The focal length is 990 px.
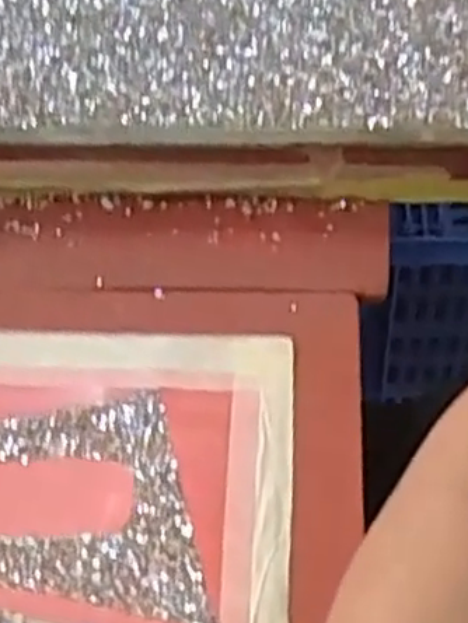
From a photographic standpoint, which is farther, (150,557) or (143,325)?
(143,325)

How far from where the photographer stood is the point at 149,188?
1.713 feet

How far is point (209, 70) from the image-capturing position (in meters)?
0.569

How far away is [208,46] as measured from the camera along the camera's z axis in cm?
58.5

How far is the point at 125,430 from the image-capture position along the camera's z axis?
452mm

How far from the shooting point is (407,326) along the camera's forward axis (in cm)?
97.5

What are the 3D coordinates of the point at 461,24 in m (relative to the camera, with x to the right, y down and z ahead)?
(0.128, -0.161, 0.561)

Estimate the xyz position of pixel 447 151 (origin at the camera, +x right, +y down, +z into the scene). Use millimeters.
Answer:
(106, -79, 490)

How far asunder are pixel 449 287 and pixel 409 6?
405mm

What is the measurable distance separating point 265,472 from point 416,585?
0.132 metres

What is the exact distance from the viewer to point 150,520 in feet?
1.402

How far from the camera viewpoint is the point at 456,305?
951 mm

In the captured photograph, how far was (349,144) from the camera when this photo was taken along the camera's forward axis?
1.609 ft

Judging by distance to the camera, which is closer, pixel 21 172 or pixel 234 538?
pixel 234 538

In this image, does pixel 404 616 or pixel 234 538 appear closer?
pixel 404 616

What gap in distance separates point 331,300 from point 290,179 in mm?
67

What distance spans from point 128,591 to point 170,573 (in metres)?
0.019

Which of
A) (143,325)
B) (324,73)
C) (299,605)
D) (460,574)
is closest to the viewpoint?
(460,574)

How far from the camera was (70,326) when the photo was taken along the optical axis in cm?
49.0

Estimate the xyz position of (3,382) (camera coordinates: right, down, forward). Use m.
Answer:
(-0.110, 0.034, 0.472)

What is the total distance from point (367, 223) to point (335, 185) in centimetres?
2.6

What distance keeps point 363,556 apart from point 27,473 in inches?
7.10

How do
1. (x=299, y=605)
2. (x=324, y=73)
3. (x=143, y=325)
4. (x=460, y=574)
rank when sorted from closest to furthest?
(x=460, y=574), (x=299, y=605), (x=143, y=325), (x=324, y=73)
